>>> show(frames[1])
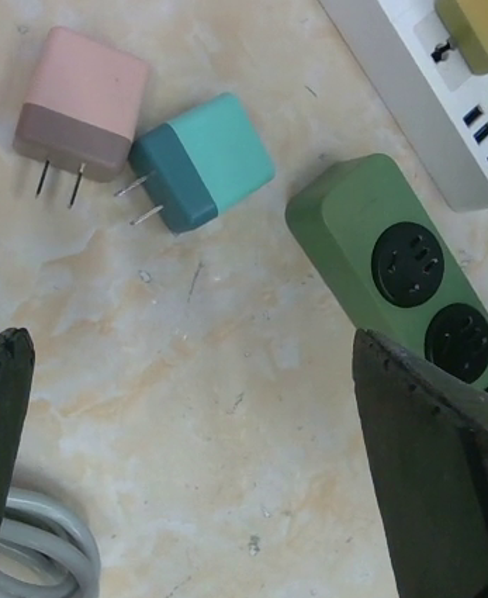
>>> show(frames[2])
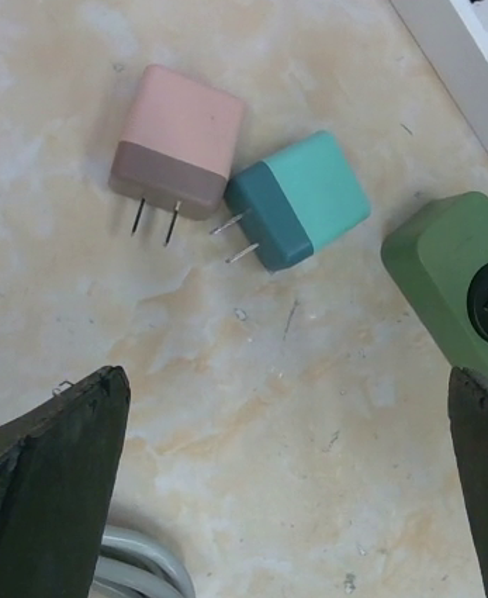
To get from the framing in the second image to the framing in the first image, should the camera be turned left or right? right
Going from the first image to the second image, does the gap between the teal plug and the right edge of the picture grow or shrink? shrink
